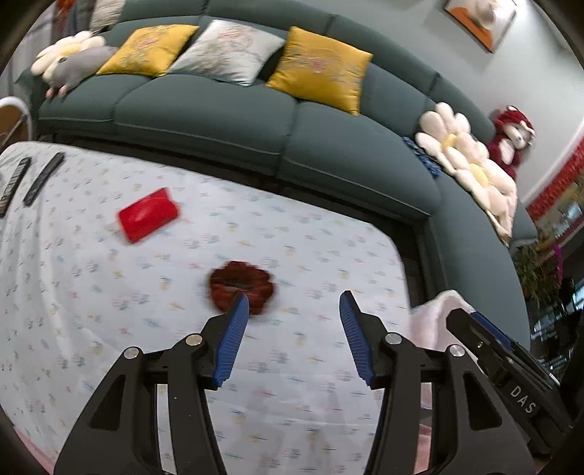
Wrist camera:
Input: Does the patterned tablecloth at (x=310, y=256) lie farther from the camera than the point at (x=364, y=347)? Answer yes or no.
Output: Yes
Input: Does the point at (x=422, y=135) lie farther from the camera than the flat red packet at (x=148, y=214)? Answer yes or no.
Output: Yes
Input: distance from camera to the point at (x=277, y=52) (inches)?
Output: 32.4 inches
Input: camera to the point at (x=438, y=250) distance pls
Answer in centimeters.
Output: 74.7 centimeters
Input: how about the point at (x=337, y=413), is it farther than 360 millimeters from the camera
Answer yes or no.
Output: No
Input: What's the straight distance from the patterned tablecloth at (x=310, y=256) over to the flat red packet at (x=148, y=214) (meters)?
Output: 0.259 meters
